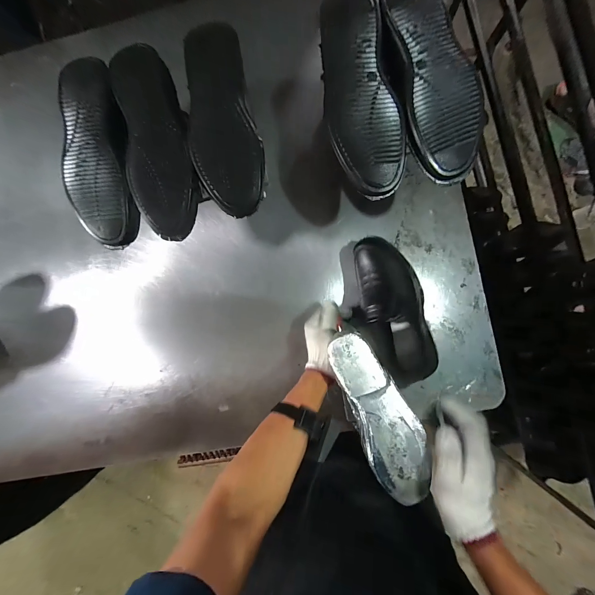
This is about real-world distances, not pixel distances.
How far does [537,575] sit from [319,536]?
5.225ft

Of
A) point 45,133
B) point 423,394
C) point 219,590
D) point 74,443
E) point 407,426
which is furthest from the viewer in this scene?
point 45,133

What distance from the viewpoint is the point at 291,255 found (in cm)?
59.1

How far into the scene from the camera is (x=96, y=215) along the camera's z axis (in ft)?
1.38

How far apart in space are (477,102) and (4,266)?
3.604ft

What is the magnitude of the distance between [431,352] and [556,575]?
1685mm

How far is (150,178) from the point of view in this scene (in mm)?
403

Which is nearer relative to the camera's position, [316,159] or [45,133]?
[316,159]

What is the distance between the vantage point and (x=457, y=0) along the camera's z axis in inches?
29.40

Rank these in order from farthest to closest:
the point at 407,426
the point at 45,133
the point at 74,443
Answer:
the point at 45,133 > the point at 74,443 > the point at 407,426

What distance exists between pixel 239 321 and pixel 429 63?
547 mm

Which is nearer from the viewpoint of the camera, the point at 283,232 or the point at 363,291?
the point at 363,291

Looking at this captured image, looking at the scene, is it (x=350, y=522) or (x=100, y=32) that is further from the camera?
(x=100, y=32)

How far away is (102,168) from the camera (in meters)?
0.41

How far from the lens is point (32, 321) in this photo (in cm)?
65.6

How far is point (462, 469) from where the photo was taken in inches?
13.38

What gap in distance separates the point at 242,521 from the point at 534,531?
176.6 centimetres

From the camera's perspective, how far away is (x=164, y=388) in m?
0.59

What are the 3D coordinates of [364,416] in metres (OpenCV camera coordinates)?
(0.097, 0.173, 0.390)

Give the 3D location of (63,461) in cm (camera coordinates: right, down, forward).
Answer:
(-53.9, 37.7, 61.6)

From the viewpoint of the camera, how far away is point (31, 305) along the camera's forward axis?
653 mm

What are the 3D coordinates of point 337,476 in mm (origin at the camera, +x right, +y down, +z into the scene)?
(70, 314, 471)

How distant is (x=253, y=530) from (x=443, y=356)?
45.0cm
